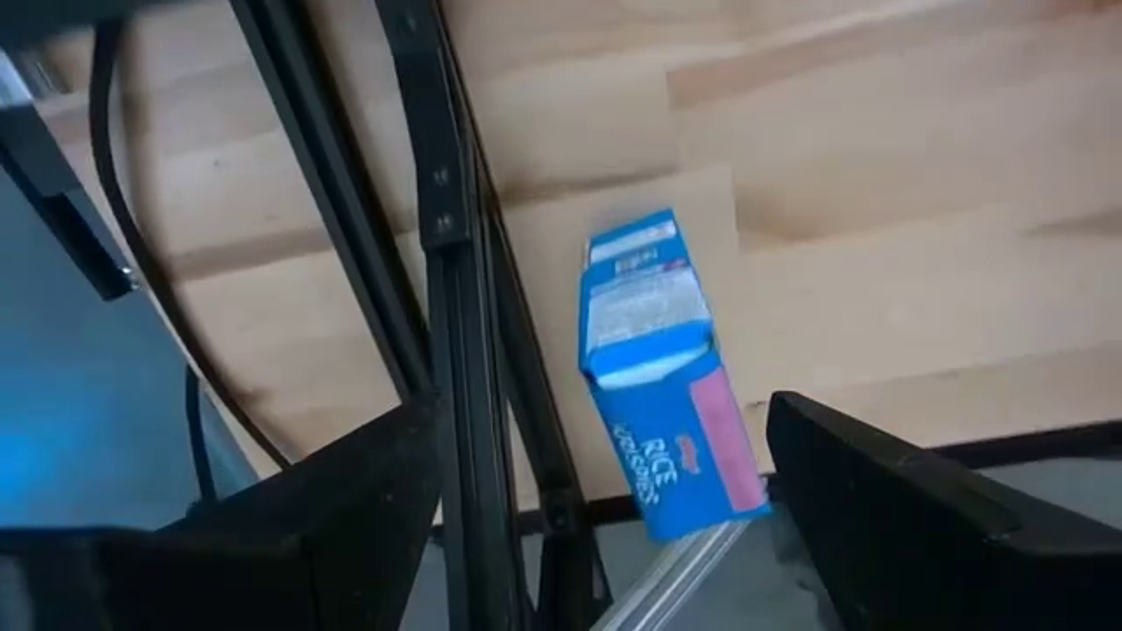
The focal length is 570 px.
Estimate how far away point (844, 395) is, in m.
0.31
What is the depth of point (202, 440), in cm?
34.2
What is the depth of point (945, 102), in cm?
24.0
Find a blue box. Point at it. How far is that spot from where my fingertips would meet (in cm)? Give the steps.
Where the fingertips would meet: at (617, 419), depth ≈ 11.0 cm
Blue box: at (649, 353), depth ≈ 16.3 cm
Ahead = object depth - fingertip depth = 16.3 - 11.0 = 5.3 cm
Right of the fingertips ≈ 1.4 cm
Down from the fingertips ≈ -1.0 cm
Total distance = √(ahead² + right² + down²) = √(5.3² + 1.4² + (-1.0)²) = 5.6 cm
